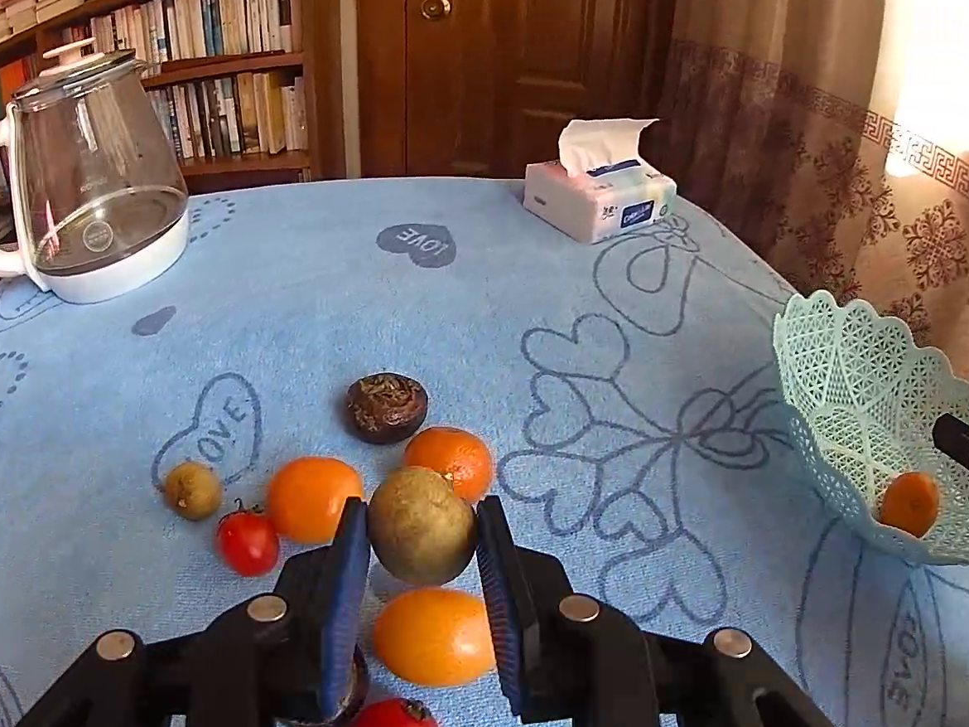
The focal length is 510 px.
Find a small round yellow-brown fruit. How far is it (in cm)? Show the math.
Pixel: (420, 528)
Opposite edges: (382, 483), (458, 575)
Size in pixels = √((458 − 382)² + (575 − 483)²) = 119 px
True size ≈ 2.7 cm
Distance = focal length × true size / size in pixels = 510 × 2.7 / 119 = 11.6 cm
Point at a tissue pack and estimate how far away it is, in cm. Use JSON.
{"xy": [614, 199], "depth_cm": 39.7}
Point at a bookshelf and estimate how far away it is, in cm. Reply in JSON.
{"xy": [227, 168], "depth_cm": 114.9}
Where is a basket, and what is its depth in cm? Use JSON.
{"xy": [839, 390], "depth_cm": 27.3}
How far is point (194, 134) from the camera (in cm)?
114.3
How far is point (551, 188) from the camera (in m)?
0.42
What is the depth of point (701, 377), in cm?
29.1
